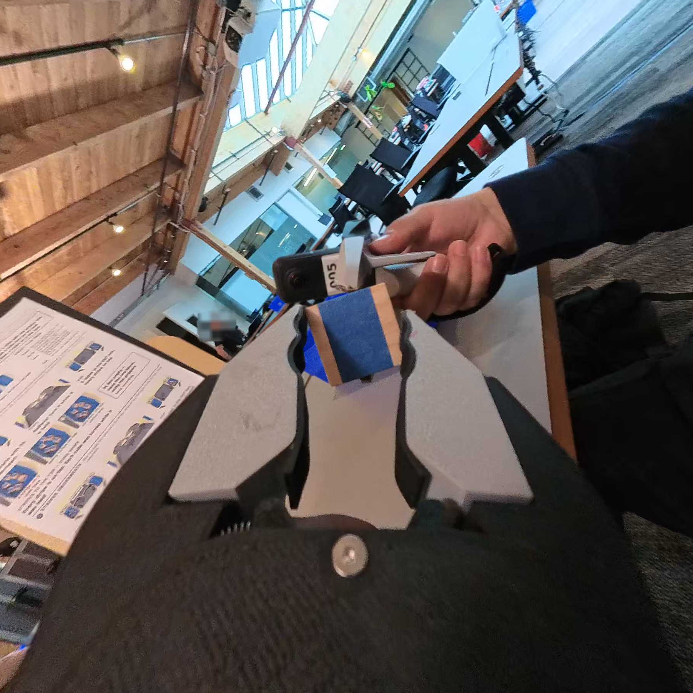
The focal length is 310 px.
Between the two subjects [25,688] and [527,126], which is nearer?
[25,688]

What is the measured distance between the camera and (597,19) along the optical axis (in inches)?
120.01

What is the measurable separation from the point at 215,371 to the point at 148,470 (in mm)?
579

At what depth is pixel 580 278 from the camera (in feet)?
4.240

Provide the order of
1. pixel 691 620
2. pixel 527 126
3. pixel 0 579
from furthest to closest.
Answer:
pixel 527 126 → pixel 0 579 → pixel 691 620

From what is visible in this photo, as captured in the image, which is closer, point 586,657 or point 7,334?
point 586,657

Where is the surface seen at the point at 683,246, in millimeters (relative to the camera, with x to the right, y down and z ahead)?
(1146, -340, 1010)

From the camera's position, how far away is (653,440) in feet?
1.053

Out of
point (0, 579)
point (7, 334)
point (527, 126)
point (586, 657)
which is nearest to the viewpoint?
point (586, 657)

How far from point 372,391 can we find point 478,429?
409mm

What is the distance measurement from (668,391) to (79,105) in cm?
477.5

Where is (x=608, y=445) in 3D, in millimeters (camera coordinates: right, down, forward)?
(316, 118, 366)

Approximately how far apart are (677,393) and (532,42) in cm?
692.3

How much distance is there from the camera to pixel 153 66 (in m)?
3.554

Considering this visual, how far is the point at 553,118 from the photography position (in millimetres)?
2470

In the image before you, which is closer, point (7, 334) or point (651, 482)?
point (651, 482)

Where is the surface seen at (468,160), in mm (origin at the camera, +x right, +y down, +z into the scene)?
(658, -996, 1613)

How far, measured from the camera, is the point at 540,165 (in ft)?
0.838

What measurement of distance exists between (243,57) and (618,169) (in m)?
4.337

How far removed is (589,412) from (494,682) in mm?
469

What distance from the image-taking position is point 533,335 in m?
0.288

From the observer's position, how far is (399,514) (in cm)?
29.2

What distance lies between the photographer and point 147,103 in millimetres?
3633
